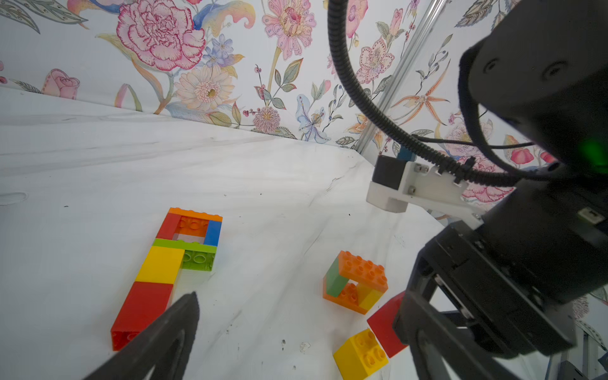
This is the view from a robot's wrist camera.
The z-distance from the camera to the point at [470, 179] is 15.7 centimeters.
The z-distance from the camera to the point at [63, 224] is 23.2 centimeters.
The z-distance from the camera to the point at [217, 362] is 19.1 centimeters.
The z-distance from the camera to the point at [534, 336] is 9.3 centimeters.
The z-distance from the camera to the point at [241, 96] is 60.7 centimeters.
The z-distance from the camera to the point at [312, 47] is 62.6 centimeters.
